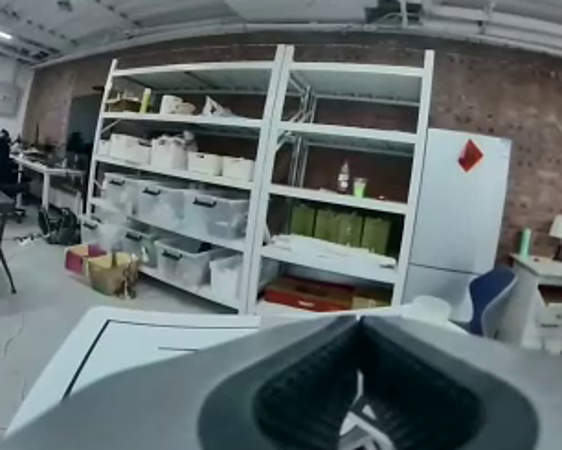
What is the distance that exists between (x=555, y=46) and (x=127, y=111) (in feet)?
12.806

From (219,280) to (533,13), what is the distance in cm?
348.7

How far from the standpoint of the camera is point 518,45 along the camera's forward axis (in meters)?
1.373

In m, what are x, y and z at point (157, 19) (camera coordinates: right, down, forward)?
(-1.815, -2.636, 3.094)

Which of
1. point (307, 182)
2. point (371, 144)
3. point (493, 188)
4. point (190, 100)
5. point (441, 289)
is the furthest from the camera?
point (190, 100)

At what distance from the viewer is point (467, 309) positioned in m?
1.447

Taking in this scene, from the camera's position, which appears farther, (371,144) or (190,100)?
(190,100)

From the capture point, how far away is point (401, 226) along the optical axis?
1806 millimetres

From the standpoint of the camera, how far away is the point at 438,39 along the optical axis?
1780 millimetres

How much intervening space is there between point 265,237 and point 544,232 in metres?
2.233

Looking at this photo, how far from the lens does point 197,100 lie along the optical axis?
2811 mm

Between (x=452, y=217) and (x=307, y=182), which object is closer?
(x=452, y=217)

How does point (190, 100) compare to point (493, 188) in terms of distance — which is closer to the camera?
point (493, 188)

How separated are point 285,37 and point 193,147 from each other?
4.557ft

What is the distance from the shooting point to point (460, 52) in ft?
5.640

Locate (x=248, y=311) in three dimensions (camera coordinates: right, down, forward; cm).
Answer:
(-23.1, 59.9, 196.2)

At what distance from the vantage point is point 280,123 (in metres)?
1.765

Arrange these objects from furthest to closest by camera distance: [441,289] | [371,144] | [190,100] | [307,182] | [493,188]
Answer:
1. [190,100]
2. [307,182]
3. [371,144]
4. [441,289]
5. [493,188]

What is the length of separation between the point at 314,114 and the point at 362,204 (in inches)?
43.91

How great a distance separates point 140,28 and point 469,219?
4580 millimetres

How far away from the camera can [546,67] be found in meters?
1.401

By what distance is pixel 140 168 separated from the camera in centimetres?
236.8

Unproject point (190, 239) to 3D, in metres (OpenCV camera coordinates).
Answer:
(-0.793, 0.136, 2.474)
